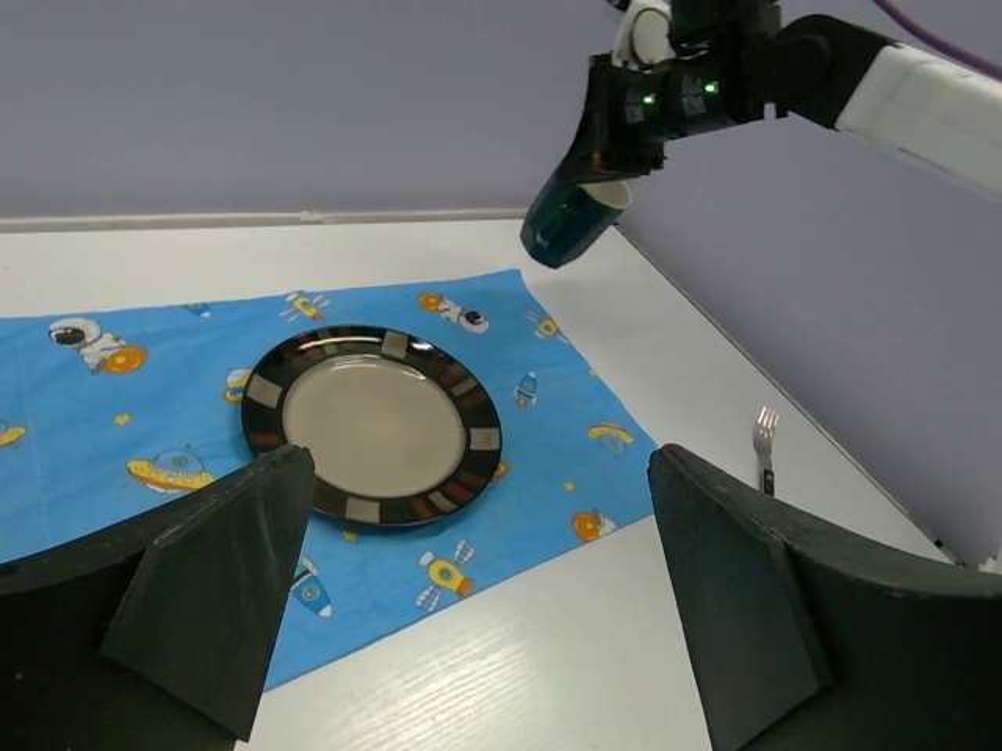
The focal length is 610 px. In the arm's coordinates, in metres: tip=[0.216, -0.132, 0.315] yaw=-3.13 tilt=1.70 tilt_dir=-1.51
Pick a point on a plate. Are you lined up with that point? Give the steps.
Plate: at (398, 426)
Going straight down, the gripper lands: below the image
Gap right in the image: about 0.009 m
Gap up in the image: about 0.278 m
Image right, in the arm's axes = (cos(yaw), sin(yaw)) = (cos(-3.13), sin(-3.13)) = (-1.000, -0.012)
Image up, in the arm's axes = (-sin(yaw), cos(yaw)) = (0.012, -1.000)
Move = gap right * image right + gap up * image up = 0.009 * (-1.000, -0.012) + 0.278 * (0.012, -1.000) = (-0.006, -0.278) m
Target = tip + move = (0.216, -0.132) + (-0.006, -0.278) = (0.210, -0.410) m
Distance to move = sqrt((-0.006)^2 + (-0.278)^2) = 0.278 m
Lined up (within 0.02 m)? 0.278 >= 0.02, so no
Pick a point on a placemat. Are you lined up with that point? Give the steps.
Placemat: at (119, 399)
Going straight down, the gripper lands: below the image
Gap right in the image: about -0.208 m
Gap up in the image: about 0.242 m
Image right, in the arm's axes = (cos(yaw), sin(yaw)) = (cos(-3.13), sin(-3.13)) = (-1.000, -0.012)
Image up, in the arm's axes = (-sin(yaw), cos(yaw)) = (0.012, -1.000)
Move = gap right * image right + gap up * image up = -0.208 * (-1.000, -0.012) + 0.242 * (0.012, -1.000) = (0.211, -0.240) m
Target = tip + move = (0.216, -0.132) + (0.211, -0.240) = (0.427, -0.372) m
Distance to move = sqrt(0.211^2 + (-0.240)^2) = 0.320 m
Lined up (within 0.02 m)? 0.320 >= 0.02, so no
